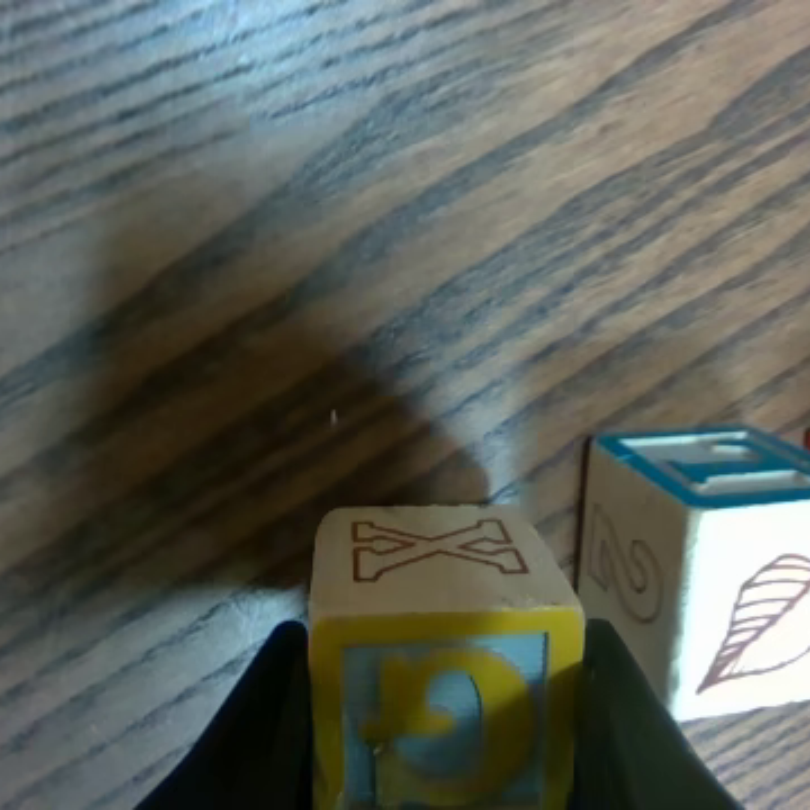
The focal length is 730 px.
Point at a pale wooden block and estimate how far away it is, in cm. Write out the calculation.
Location: (446, 619)
Edge pixels: (311, 658), (581, 656)
Apparent span = √((581 - 311)² + (658 - 656)²) = 270 px
Real span ≈ 3.0 cm
Distance from the camera = focal length · real span / apparent span = 730 · 3.0 / 270 = 8.1 cm
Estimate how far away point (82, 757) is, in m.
0.109
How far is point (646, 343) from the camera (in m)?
0.112
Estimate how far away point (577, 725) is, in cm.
7.8
